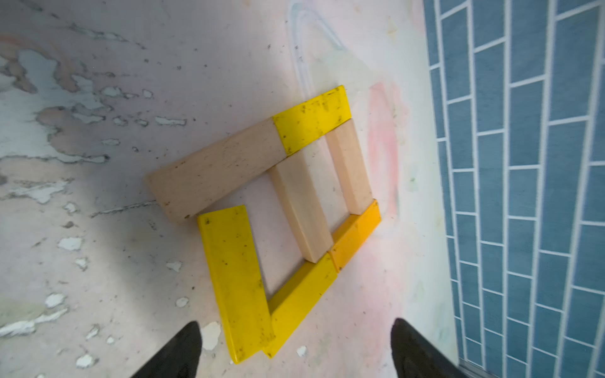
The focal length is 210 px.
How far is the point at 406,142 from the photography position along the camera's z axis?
0.326 m

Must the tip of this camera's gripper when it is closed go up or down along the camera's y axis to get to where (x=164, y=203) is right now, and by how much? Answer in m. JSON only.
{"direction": "up", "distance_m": 0.050}

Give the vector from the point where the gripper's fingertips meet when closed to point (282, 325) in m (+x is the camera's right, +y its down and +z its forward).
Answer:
(-0.010, 0.042, 0.076)

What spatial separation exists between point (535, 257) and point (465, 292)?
16.9 centimetres

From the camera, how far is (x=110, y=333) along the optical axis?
0.378 ft

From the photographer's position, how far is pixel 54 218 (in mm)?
100

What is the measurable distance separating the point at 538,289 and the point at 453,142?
332 mm

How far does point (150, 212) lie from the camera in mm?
123

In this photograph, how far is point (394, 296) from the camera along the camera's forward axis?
1.056 feet

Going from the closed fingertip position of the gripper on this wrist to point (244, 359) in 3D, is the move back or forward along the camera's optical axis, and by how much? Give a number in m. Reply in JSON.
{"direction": "forward", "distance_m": 0.054}

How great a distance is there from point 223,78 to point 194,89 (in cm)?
2.2

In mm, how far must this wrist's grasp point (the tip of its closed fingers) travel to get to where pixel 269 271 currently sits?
85

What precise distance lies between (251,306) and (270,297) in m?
0.030

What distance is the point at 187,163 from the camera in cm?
12.4

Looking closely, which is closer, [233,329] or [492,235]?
[233,329]

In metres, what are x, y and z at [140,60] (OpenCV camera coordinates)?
(-0.085, -0.073, 0.116)

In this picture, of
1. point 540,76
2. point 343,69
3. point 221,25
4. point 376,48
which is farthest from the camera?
point 540,76

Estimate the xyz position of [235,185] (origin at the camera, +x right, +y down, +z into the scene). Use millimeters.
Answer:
(-40, -11, 142)

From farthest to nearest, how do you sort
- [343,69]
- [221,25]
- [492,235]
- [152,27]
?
[492,235] > [343,69] > [221,25] > [152,27]

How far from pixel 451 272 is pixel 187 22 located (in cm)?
63.5

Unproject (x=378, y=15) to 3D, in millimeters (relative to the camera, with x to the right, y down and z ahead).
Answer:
(101, -213, 258)

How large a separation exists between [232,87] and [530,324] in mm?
725

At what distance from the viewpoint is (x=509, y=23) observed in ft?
1.013

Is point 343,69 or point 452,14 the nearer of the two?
point 343,69

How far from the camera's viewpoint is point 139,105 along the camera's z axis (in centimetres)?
11.7

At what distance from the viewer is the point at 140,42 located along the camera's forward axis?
0.116 metres

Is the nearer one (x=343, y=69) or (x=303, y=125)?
(x=303, y=125)
